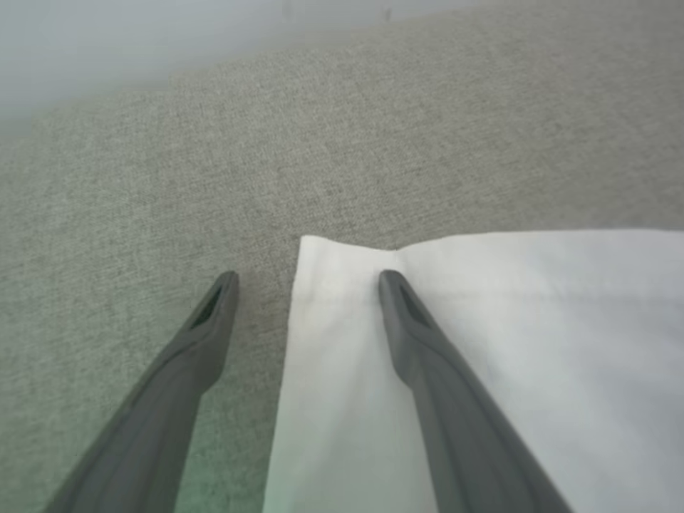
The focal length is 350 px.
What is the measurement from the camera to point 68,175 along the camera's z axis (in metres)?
0.114

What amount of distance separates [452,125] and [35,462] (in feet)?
0.554

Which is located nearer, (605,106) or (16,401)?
(16,401)

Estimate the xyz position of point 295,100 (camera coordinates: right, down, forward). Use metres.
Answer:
(-0.019, -0.061, 0.137)

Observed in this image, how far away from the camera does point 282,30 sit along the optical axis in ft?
0.526

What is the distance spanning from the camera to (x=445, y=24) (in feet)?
0.537

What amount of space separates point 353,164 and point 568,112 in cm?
9.0

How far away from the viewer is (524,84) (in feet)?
0.487

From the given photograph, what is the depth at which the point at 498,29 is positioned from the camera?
0.164m

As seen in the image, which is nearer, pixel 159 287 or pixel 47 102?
pixel 159 287

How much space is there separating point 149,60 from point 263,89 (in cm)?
6.2

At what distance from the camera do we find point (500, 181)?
0.125 meters

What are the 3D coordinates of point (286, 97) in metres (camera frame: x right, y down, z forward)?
(-0.022, -0.063, 0.137)

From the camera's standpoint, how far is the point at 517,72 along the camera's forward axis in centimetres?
15.1

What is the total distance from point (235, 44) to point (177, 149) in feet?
0.226

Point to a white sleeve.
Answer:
(562, 343)

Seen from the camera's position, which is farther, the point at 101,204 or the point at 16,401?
the point at 101,204

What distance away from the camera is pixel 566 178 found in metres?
0.128
